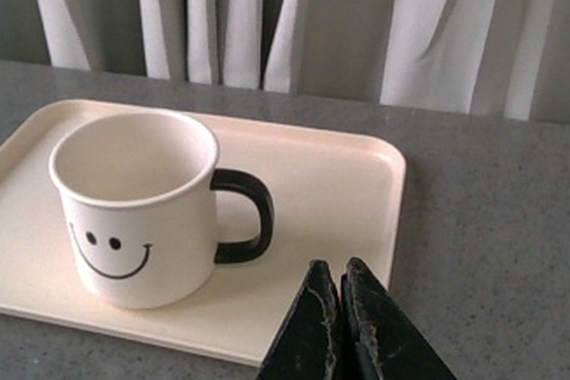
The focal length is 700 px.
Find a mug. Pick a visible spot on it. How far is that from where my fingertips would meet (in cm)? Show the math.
Where the fingertips would meet: pixel (336, 280), depth ~ 10.0 cm
Mug: pixel (135, 175), depth ~ 45.0 cm
Ahead = object depth - fingertip depth = 45.0 - 10.0 = 35.0 cm
Right of the fingertips ~ -10.2 cm
Down from the fingertips ~ 1.1 cm
Distance = sqrt(ahead**2 + right**2 + down**2) = sqrt(35.0**2 + (-10.2)**2 + 1.1**2) = 36.5 cm
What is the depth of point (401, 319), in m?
0.084
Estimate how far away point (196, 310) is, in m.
0.415
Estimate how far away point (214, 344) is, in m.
0.393
